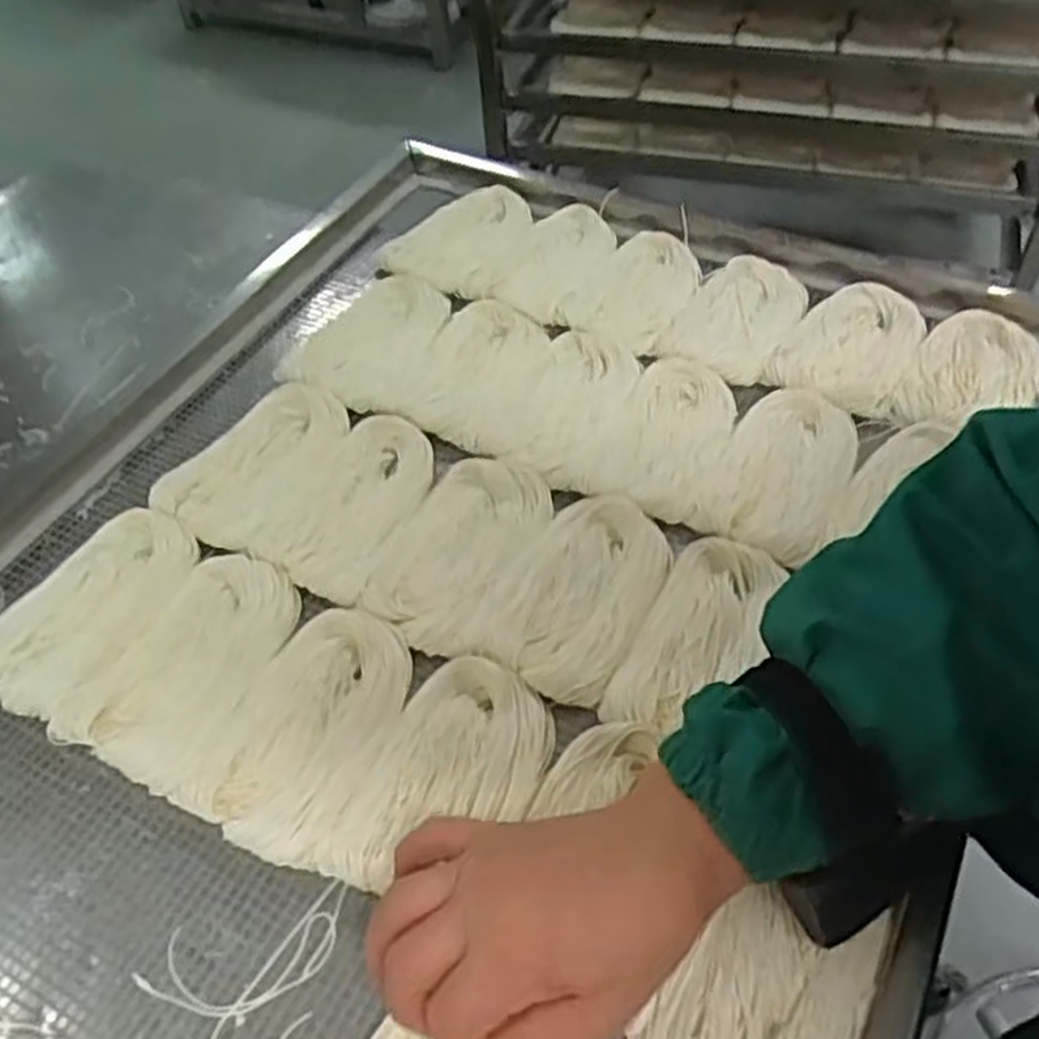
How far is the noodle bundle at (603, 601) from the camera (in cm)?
54.6
